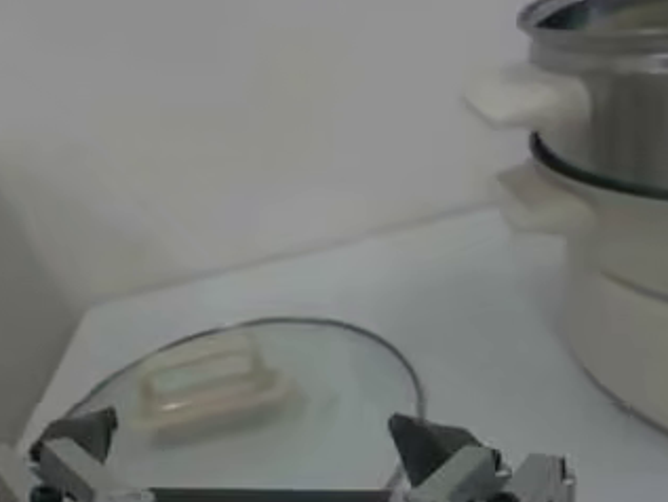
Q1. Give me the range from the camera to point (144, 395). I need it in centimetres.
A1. 47

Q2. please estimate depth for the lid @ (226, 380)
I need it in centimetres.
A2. 46

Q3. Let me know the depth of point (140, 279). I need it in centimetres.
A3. 73

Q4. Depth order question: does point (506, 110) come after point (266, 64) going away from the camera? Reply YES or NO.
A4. NO.

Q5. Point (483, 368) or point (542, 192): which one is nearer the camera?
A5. point (542, 192)

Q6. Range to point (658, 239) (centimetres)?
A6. 34

